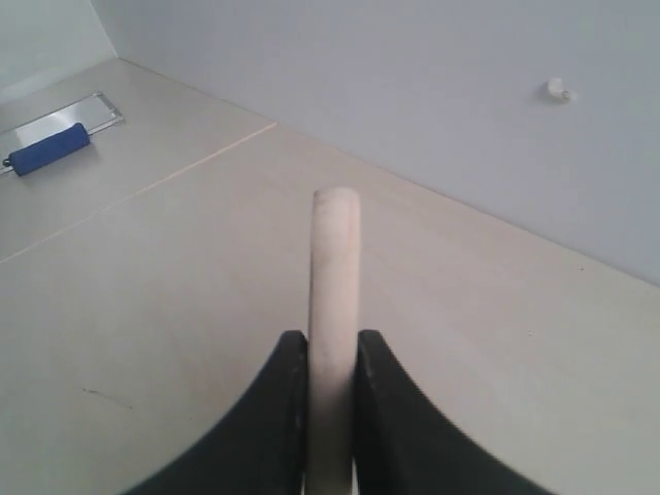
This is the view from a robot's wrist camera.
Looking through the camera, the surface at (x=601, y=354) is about 12 inches away.
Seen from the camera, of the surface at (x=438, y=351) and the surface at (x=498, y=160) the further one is the surface at (x=498, y=160).
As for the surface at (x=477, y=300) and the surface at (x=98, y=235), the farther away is the surface at (x=98, y=235).
